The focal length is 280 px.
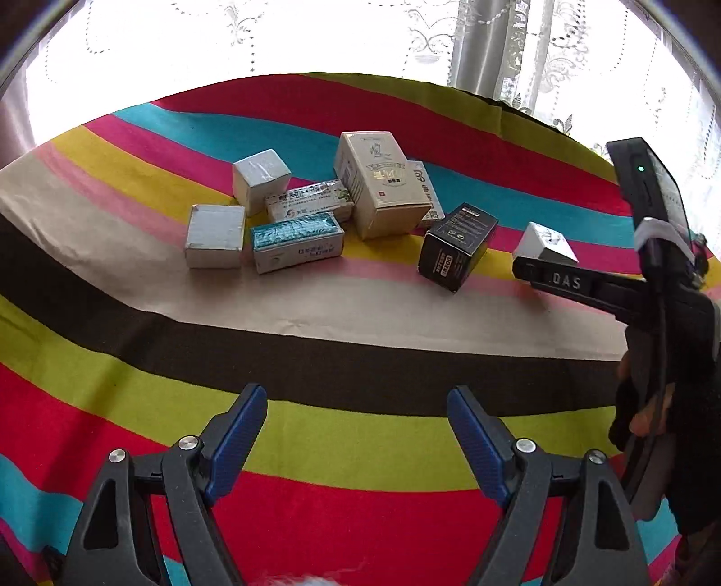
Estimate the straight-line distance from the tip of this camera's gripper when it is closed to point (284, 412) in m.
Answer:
0.045

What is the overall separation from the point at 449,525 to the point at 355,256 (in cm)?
20.5

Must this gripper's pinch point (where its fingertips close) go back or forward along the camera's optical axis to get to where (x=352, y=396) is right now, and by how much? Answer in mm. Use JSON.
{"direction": "forward", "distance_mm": 20}

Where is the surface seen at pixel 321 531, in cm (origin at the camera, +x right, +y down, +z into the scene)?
(-1.6, 10.6, 10.1)

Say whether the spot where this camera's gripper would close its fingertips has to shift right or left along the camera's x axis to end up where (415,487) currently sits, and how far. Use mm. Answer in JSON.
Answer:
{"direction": "right", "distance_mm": 31}

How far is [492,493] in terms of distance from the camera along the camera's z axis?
0.197 feet

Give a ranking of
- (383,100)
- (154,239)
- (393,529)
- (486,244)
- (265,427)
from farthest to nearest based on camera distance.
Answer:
(383,100)
(486,244)
(154,239)
(265,427)
(393,529)

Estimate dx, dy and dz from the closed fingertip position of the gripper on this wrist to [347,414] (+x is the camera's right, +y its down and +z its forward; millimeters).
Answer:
(-4, 22, 13)

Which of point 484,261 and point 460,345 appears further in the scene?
point 484,261

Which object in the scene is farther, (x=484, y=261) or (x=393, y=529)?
(x=484, y=261)

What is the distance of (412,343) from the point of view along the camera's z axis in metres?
0.176

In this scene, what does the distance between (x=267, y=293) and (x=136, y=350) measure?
107 mm

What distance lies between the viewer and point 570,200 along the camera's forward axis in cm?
28.1

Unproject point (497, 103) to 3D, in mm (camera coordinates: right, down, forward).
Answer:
(181, -262, 243)

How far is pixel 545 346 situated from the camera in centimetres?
18.0

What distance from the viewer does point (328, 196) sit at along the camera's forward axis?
23.0cm

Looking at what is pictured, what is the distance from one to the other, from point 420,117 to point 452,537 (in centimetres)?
37.0

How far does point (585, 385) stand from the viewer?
0.157 metres

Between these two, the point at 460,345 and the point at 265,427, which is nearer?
the point at 265,427

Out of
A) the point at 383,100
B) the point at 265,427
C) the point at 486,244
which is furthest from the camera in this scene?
the point at 383,100

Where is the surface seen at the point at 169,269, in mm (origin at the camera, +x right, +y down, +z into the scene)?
(-148, -33, 183)

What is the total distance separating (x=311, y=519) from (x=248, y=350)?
107mm

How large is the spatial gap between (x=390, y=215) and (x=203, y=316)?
0.162 m

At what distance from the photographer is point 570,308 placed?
211 millimetres

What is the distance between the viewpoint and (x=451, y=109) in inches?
9.81

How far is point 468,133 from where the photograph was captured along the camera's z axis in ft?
0.865

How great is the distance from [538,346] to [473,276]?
0.269 ft
